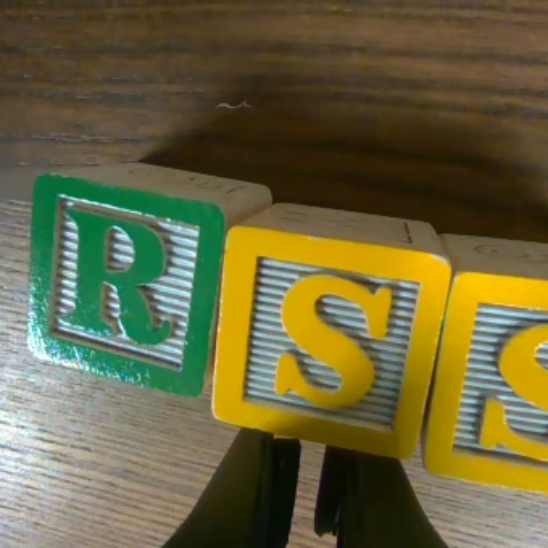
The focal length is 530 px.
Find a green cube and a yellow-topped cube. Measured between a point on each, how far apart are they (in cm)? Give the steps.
Green cube: at (129, 226), depth ≈ 7.6 cm
Yellow-topped cube: at (337, 274), depth ≈ 7.1 cm
Offset across the image ≈ 3.0 cm
Depth offset = 7.6 − 7.1 = 0.5 cm
Distance = √(offset across the image² + depth offset²) = √(3.0² + 0.5²) = 3.0 cm
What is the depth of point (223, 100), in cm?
10.0
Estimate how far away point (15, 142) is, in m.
0.110
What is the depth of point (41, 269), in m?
0.080
